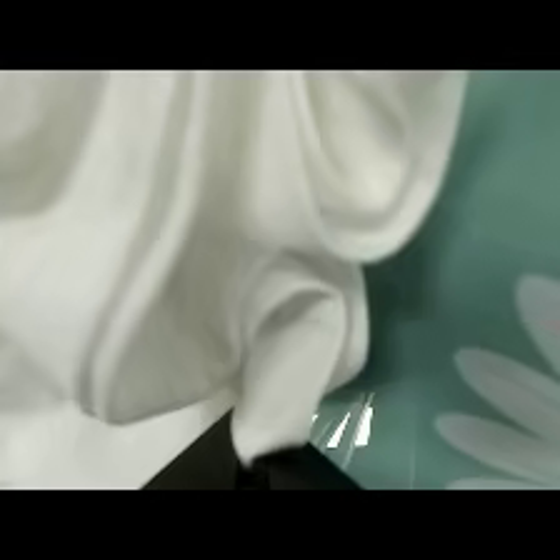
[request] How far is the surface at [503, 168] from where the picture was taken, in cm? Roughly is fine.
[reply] approx. 11 centimeters
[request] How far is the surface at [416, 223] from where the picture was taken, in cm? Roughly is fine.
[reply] approx. 12 centimeters
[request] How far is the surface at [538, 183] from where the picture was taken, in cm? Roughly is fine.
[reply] approx. 11 centimeters
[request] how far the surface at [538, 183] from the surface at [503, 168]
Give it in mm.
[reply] approx. 7 millimeters
